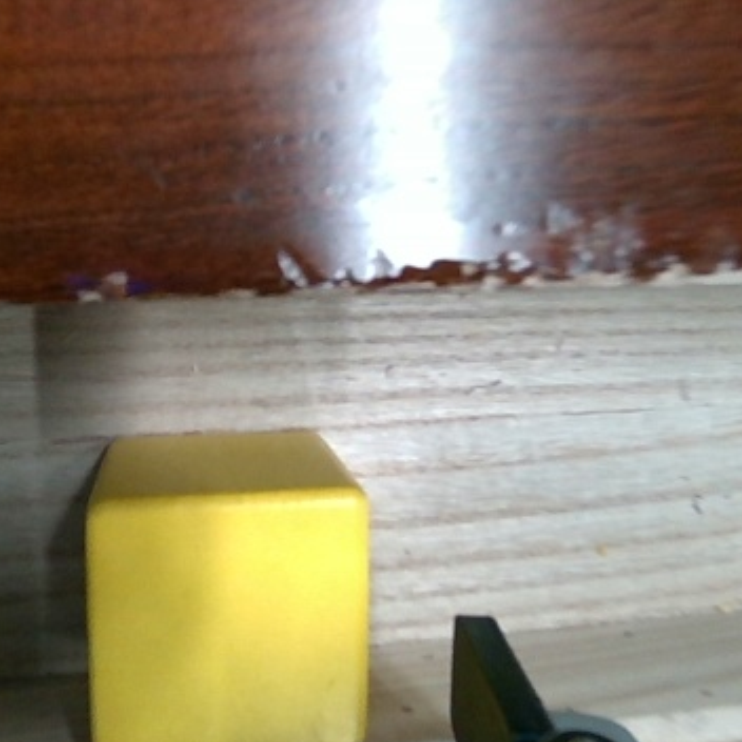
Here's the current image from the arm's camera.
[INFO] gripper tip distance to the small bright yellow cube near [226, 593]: 2 cm
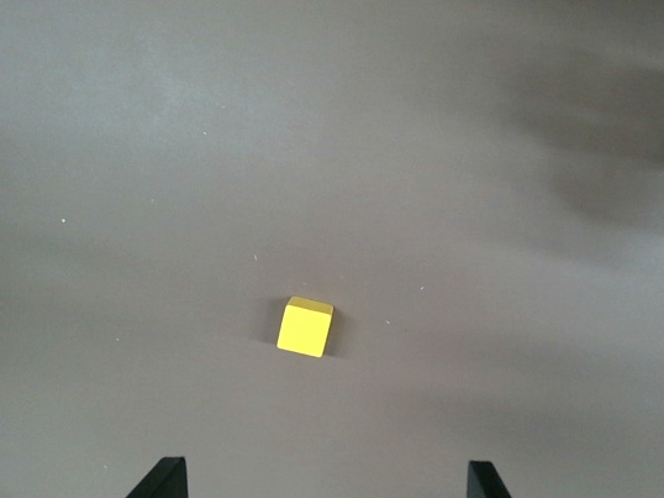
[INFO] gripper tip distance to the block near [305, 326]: 35 cm
